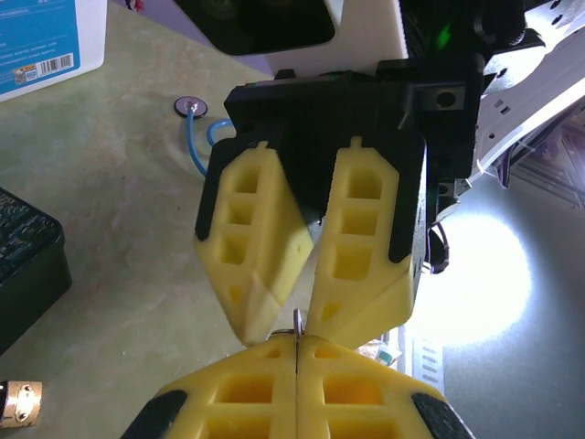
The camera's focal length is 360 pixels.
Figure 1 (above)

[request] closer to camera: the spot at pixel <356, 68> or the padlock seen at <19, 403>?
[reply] the spot at pixel <356, 68>
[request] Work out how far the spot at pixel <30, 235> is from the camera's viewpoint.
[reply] 25.3 centimetres
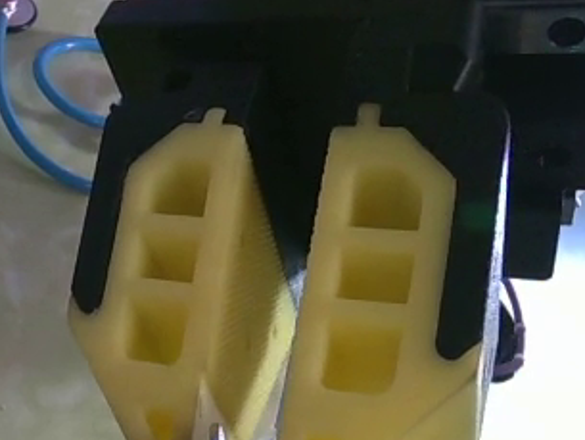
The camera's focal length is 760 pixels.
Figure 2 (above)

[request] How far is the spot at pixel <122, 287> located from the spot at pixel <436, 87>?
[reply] 5.8 centimetres
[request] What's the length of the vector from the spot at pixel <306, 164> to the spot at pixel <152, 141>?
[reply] 3.8 centimetres
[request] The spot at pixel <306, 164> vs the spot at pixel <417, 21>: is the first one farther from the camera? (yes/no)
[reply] yes
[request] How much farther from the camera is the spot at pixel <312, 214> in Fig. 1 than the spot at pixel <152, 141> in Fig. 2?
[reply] 3.1 centimetres
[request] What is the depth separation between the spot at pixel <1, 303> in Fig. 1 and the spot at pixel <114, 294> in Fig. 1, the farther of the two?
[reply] 9.4 centimetres
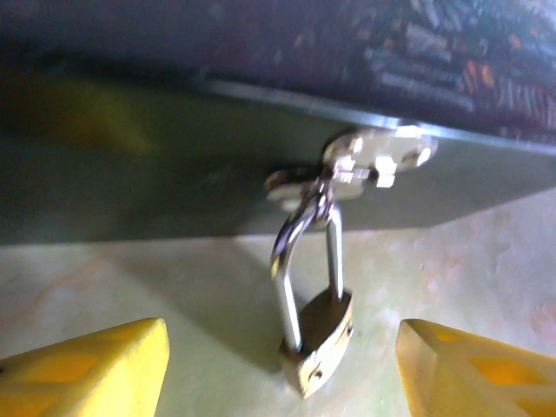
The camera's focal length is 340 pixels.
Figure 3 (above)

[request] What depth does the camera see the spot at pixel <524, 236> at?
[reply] 21.6 centimetres
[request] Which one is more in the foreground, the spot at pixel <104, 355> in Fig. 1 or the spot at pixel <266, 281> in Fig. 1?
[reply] the spot at pixel <266, 281> in Fig. 1
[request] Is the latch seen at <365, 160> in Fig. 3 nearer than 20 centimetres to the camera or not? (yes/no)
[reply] yes
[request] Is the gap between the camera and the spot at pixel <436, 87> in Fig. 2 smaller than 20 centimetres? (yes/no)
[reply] yes
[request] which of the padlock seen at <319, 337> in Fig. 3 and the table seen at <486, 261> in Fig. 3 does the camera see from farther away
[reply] the table
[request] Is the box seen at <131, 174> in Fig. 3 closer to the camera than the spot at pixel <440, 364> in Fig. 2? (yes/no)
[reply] yes
